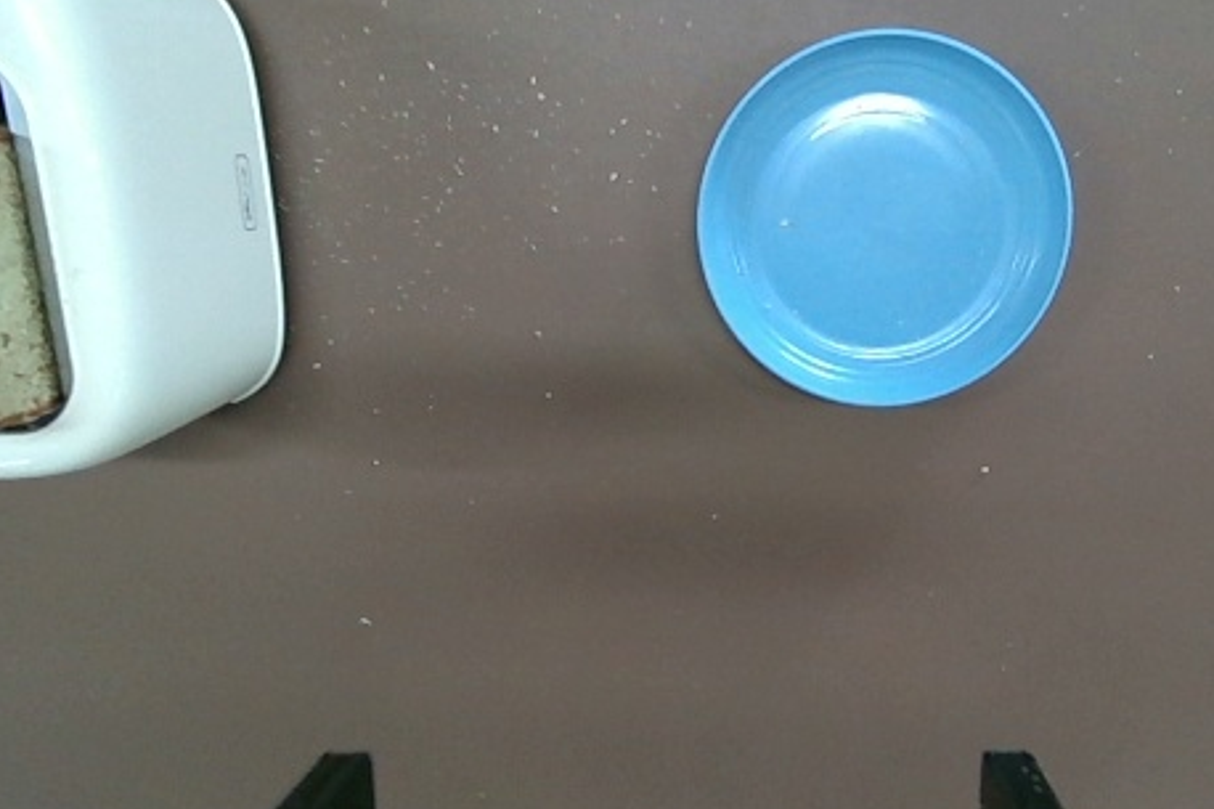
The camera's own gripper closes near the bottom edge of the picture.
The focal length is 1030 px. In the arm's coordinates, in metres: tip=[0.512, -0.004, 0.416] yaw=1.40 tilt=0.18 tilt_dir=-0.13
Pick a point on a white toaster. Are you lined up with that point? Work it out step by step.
White toaster: pixel (115, 57)
Spot straight below the gripper: (720, 303)
Offset right in the picture ≈ -0.238 m
Offset up in the picture ≈ 0.128 m
Picture right, in the arm's axes = (cos(yaw), sin(yaw)) = (cos(1.40), sin(1.40)) = (0.170, 0.985)
Picture up, in the arm's axes = (-sin(yaw), cos(yaw)) = (-0.985, 0.170)
Move = offset right · picture right + offset up · picture up = -0.238 · (0.170, 0.985) + 0.128 · (-0.985, 0.170) = (-0.167, -0.213) m
New position = tip + move = (0.512, -0.004) + (-0.167, -0.213) = (0.345, -0.217) m
Length of the move = √((-0.167)² + (-0.213)²) = 0.271 m
Lined up (within 0.02 m)? 0.271 ≥ 0.02, so no
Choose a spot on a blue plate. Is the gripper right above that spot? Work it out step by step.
Blue plate: pixel (886, 186)
Spot straight below the gripper: (720, 303)
Offset right in the picture ≈ 0.091 m
Offset up in the picture ≈ 0.058 m
Picture right, in the arm's axes = (cos(yaw), sin(yaw)) = (cos(1.40), sin(1.40)) = (0.170, 0.985)
Picture up, in the arm's axes = (-sin(yaw), cos(yaw)) = (-0.985, 0.170)
Move = offset right · picture right + offset up · picture up = 0.091 · (0.170, 0.985) + 0.058 · (-0.985, 0.170) = (-0.042, 0.099) m
New position = tip + move = (0.512, -0.004) + (-0.042, 0.099) = (0.470, 0.095) m
Length of the move = √((-0.042)² + 0.099²) = 0.108 m
Lined up (within 0.02 m)? 0.108 ≥ 0.02, so no
